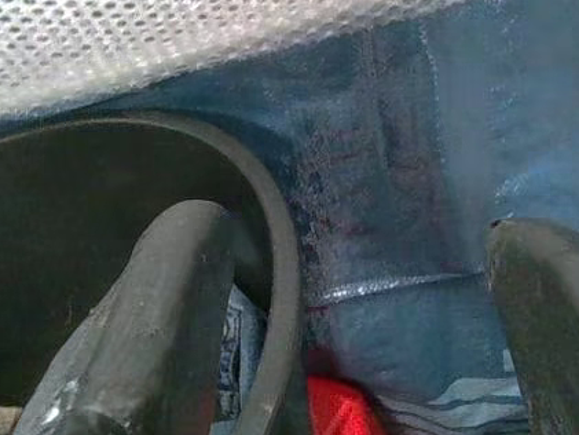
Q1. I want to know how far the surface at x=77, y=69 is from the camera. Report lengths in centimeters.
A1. Looks like 29.5 centimetres.

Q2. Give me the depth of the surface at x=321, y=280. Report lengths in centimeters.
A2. Approximately 45.3 centimetres.

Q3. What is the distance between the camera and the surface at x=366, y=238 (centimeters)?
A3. Close to 43.2 centimetres.

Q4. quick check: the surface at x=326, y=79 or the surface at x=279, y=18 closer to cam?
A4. The surface at x=279, y=18 is nearer.

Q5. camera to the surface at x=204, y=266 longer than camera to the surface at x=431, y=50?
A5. Nope.

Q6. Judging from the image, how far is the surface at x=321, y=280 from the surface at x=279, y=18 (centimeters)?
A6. Around 22.9 centimetres.

